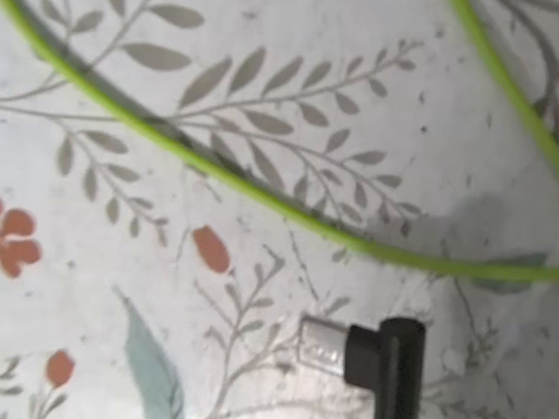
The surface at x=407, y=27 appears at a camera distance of 9.3 cm.
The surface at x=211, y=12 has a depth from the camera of 10.6 cm.
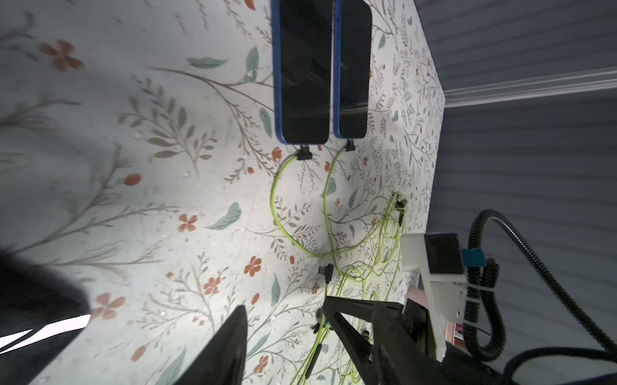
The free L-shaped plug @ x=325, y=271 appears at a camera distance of 26.7 cm.
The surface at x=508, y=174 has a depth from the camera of 61.6 cm.
